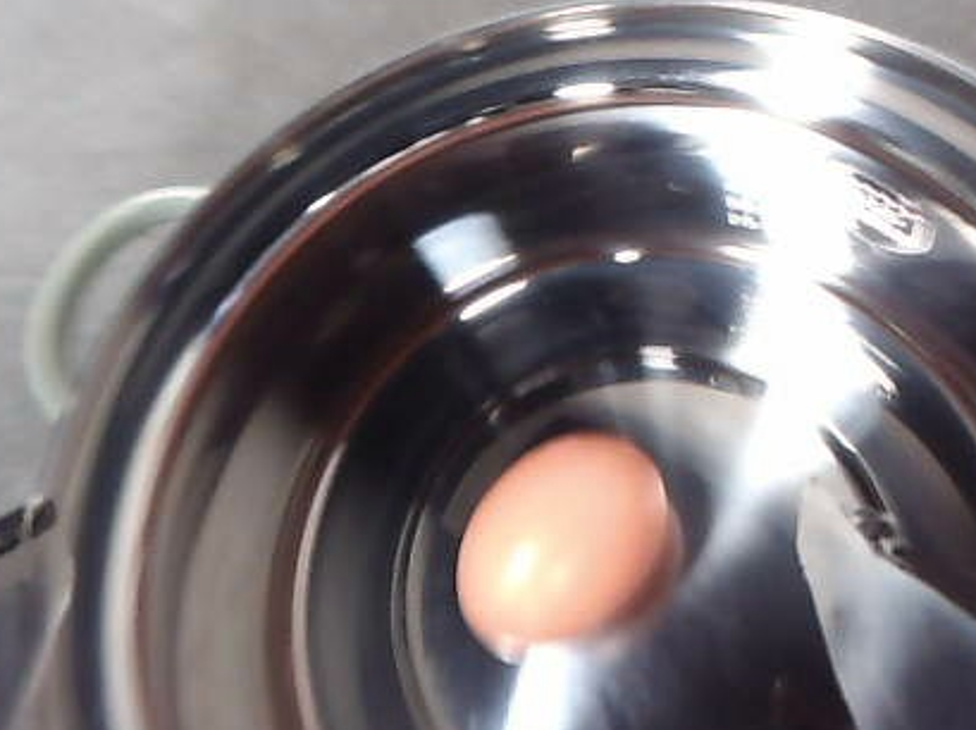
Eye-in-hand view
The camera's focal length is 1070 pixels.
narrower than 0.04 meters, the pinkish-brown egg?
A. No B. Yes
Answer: A.
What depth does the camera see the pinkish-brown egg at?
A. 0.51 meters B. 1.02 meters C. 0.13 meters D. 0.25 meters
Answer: D.
